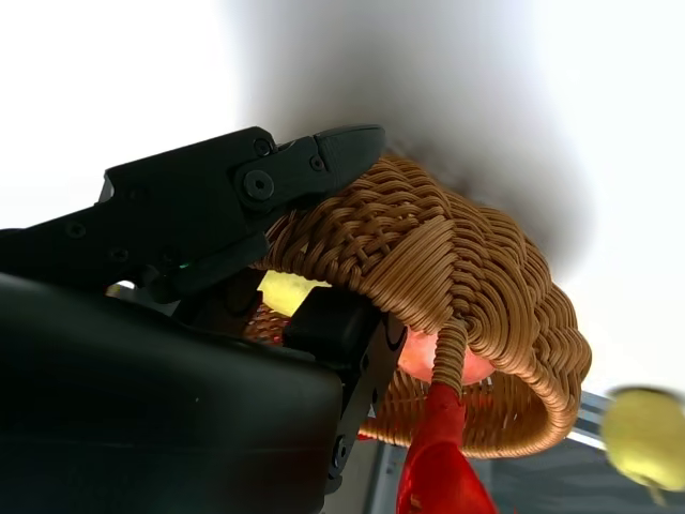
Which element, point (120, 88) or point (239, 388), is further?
point (120, 88)

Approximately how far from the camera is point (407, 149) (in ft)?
0.674

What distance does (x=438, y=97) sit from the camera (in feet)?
0.583

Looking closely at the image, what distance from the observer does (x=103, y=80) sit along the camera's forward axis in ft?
0.724

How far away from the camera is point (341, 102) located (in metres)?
0.193

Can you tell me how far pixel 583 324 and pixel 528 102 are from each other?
0.619 ft

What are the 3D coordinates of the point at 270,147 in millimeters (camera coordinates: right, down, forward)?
(-17, -25, 93)

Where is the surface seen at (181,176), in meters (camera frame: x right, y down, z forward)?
(-0.032, -0.016, 0.081)

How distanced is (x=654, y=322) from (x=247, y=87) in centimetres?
28.2

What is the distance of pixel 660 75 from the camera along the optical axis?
0.484 ft

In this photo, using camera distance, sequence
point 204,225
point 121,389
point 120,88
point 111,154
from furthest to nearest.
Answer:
point 111,154
point 120,88
point 204,225
point 121,389

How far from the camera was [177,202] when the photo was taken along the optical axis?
8.0 centimetres

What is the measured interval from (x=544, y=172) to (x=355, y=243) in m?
0.119

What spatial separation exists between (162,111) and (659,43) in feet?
0.733

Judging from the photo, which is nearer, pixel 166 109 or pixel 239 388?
pixel 239 388

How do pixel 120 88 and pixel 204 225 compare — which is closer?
pixel 204 225

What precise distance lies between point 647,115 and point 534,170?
47 millimetres

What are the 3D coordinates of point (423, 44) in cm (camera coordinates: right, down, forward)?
(3.0, -8.2, 16.0)

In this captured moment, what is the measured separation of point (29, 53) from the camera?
218mm

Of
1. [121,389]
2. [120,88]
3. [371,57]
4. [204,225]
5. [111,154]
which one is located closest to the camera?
[121,389]

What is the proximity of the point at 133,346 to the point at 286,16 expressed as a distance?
151 millimetres

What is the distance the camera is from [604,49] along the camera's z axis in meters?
0.146

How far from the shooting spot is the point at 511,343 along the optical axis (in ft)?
0.458
